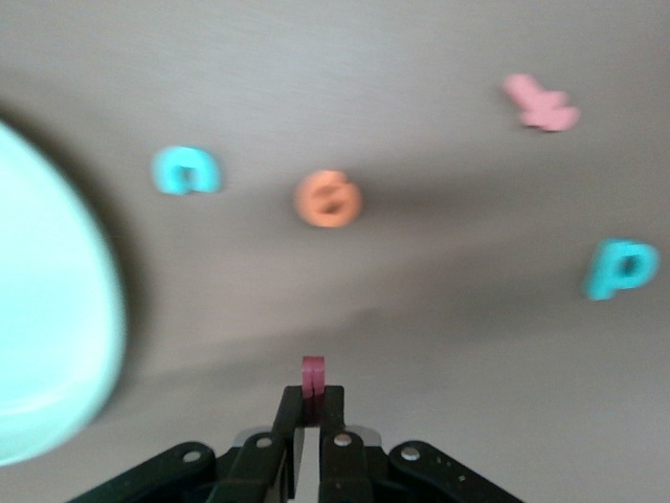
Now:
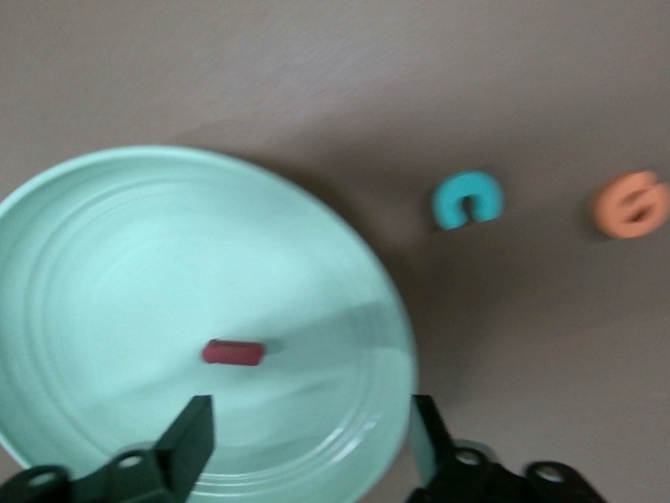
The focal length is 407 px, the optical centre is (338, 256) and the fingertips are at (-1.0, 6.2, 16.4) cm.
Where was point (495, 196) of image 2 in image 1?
[212, 173]
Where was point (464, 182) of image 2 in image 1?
[183, 154]
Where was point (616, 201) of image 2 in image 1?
[312, 191]
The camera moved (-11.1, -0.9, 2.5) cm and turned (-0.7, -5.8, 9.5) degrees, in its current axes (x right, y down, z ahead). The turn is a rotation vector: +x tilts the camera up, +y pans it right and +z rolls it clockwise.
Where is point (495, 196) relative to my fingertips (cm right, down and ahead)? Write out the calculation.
In image 1: (212, 173)
Lens distortion: small
Without the rotation = (212, 173) rotated by (0.7, 5.8, -9.5) degrees = (244, 188)
Shift in x = 244 - 495 = -251 px
Pixels from centre = 244 - 338 = -94 px
Depth = (focal length * move right - pixels from centre * move ahead) / shift = (407 * (-11.1) - (-94) * 2.5) / (-251) = (-4517.7 - (-235)) / (-251) = -4282.7 / (-251) = 17.1 cm
Right of the camera = (x - centre x) * depth / focal length = (495 - 338) * 17.1 / 407 = 6.6 cm
Down from the camera = (y - centre y) * depth / focal length = (196 - 256) * 17.1 / 407 = -2.5 cm
Offset = (right, down, depth) - fingertips = (6.6, -2.5, 17.1) - (-1.0, 6.2, 16.4) = (7.6, -8.7, 0.7) cm
Between the fingers? no
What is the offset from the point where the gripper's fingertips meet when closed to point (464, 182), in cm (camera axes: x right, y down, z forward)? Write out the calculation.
In image 1: (183, 154)
Lens distortion: small
Without the rotation = (183, 154) rotated by (0.7, 5.8, -9.5) degrees = (214, 175)
Shift in x = 214 - 464 = -250 px
Pixels from centre = 214 - 338 = -124 px
Depth = (focal length * move right - pixels from centre * move ahead) / shift = (407 * (-11.1) - (-124) * 2.5) / (-250) = (-4517.7 - (-310)) / (-250) = -4207.7 / (-250) = 16.8 cm
Right of the camera = (x - centre x) * depth / focal length = (464 - 338) * 16.8 / 407 = 5.2 cm
Down from the camera = (y - centre y) * depth / focal length = (182 - 256) * 16.8 / 407 = -3.1 cm
Offset = (right, down, depth) - fingertips = (5.2, -3.1, 16.8) - (-1.0, 6.2, 16.4) = (6.2, -9.3, 0.4) cm
Between the fingers? no
